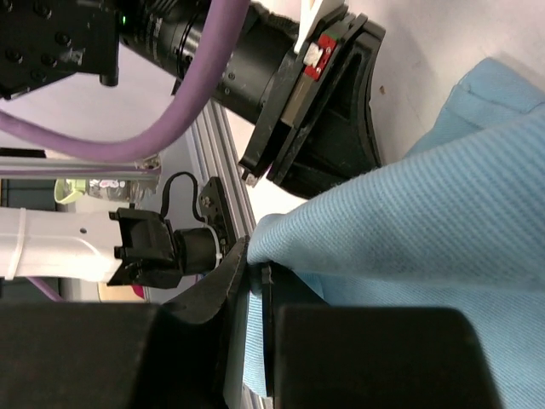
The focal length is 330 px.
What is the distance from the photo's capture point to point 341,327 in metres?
0.032

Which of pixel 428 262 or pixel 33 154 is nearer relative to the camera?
pixel 428 262

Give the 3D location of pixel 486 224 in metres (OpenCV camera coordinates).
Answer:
(0.058, 0.004, 0.089)

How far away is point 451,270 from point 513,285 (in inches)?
0.68

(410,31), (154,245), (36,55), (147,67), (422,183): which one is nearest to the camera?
(422,183)

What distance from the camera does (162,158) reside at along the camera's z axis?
0.715 meters

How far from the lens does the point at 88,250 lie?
1.062 feet

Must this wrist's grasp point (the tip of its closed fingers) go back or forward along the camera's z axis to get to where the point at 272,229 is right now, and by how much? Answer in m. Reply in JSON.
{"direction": "back", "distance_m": 0.027}

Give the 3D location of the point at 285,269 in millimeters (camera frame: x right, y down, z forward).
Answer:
(4, 20, 109)

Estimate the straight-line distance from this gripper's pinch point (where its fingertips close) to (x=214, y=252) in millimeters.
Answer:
290

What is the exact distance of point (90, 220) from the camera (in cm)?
34.0

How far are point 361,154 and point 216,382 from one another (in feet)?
0.493

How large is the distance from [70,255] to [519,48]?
1.222 feet

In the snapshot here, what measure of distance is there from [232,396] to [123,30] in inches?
7.41

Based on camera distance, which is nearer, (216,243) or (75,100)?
(216,243)

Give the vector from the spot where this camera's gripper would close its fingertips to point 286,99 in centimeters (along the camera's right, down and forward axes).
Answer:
(1.3, -7.1, 1.6)

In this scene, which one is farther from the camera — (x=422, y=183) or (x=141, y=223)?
(x=141, y=223)

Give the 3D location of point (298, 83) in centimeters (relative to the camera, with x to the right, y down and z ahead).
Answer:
(1.2, -6.1, 16.2)

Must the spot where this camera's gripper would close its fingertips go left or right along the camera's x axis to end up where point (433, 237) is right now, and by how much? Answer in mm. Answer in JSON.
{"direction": "right", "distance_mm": 54}

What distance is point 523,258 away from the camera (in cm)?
8.9

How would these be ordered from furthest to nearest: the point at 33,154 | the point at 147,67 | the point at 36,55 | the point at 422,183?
1. the point at 33,154
2. the point at 147,67
3. the point at 36,55
4. the point at 422,183

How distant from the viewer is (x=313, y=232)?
113 mm

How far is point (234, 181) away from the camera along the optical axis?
1.455ft

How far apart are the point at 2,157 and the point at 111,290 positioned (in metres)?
0.919

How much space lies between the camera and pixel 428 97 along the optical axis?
0.206m

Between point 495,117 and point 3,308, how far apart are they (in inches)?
7.40

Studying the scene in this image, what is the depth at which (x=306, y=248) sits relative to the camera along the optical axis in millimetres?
115
